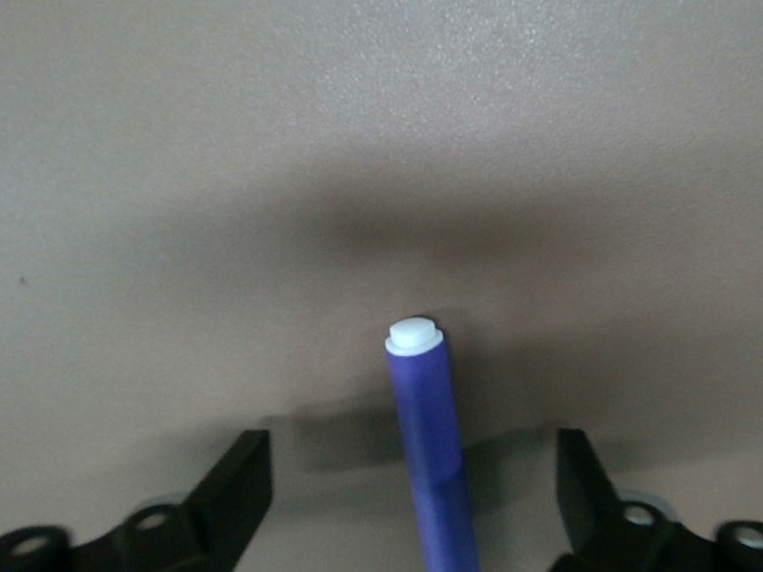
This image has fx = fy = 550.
Q: Estimate the camera's range to the purple pen.
A: about 5 inches
